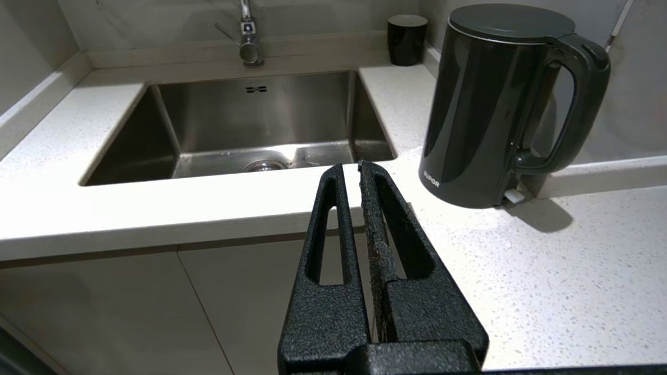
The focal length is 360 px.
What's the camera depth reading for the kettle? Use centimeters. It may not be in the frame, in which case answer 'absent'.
36 cm
